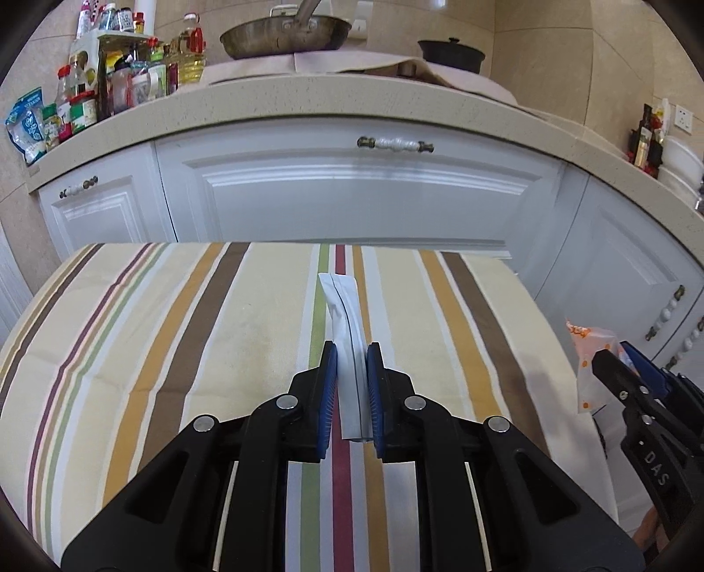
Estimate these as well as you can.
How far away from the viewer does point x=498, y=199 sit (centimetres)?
46.6 cm.
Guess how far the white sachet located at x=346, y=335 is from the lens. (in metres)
0.133 m.
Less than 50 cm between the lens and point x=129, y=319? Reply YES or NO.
YES.
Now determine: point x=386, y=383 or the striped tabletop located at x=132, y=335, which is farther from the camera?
The striped tabletop located at x=132, y=335.
